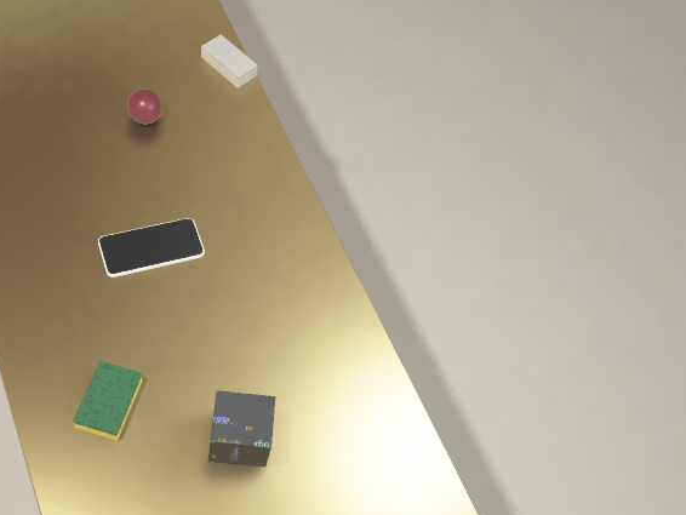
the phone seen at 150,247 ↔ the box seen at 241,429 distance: 0.4m
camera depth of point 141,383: 1.3m
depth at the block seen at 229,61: 1.6m
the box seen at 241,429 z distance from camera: 1.2m
